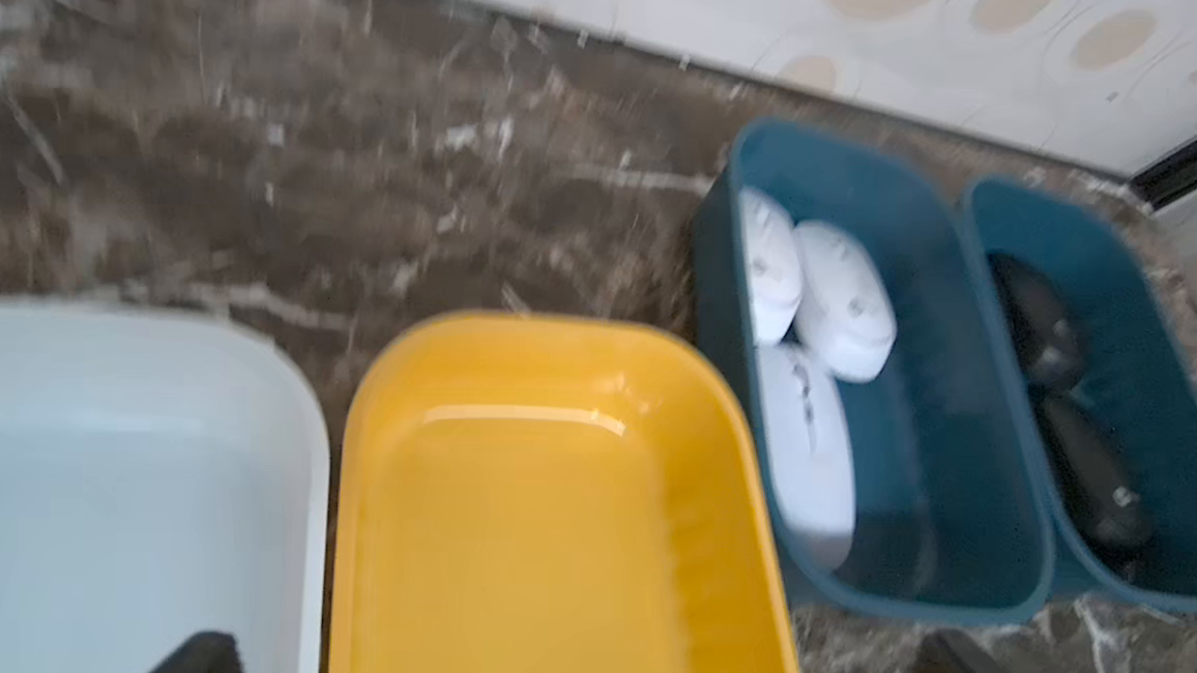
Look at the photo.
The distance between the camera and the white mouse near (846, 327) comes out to 39.2 centimetres.
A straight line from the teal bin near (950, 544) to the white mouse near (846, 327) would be 11.9 centimetres long.
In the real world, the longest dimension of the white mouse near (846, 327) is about 9.1 centimetres.
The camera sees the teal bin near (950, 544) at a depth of 37.1 centimetres.
